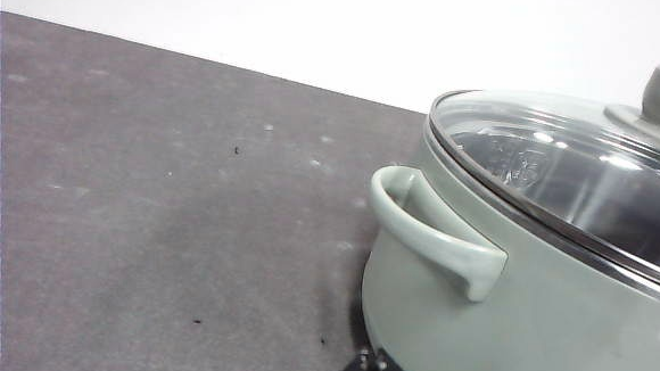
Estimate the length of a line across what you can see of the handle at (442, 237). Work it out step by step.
Actual size ≈ 6.9 cm
Opposite edges: (375, 173), (492, 285)
Apparent size = √((492 - 375)² + (285 - 173)²) = 162 px
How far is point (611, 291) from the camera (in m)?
0.183
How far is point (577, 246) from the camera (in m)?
0.187
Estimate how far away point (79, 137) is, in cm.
43.4
